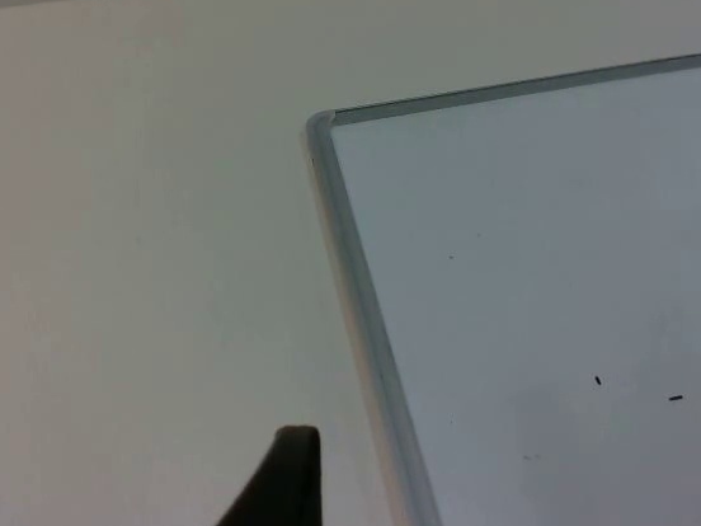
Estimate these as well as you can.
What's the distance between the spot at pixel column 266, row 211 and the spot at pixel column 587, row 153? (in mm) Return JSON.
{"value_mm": 230}

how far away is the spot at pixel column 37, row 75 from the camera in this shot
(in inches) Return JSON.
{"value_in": 24.1}

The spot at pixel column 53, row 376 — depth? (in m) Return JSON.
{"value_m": 0.436}

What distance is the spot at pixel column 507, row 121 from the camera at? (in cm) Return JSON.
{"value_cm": 57.7}

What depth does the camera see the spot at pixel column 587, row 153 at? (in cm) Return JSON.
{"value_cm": 55.3}

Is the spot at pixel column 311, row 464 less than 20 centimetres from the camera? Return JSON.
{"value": true}

